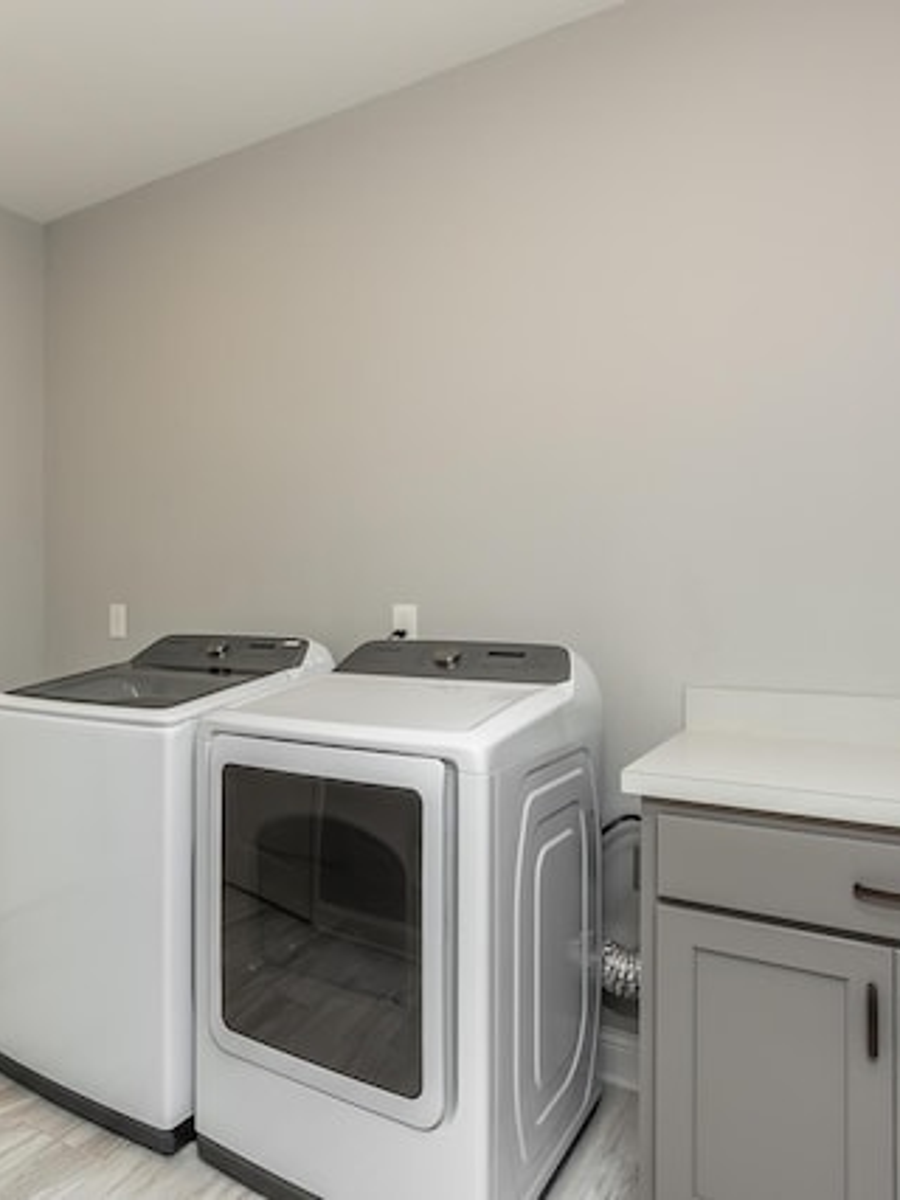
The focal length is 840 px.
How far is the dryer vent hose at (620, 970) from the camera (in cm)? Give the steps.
Opposite edges: (620, 944), (620, 999)
True size ≈ 13.1 cm
Size in the image = 999 - 944 = 55 px
Distance = focal length × true size / size in the image = 840 × 13.1 / 55 = 200.1 cm
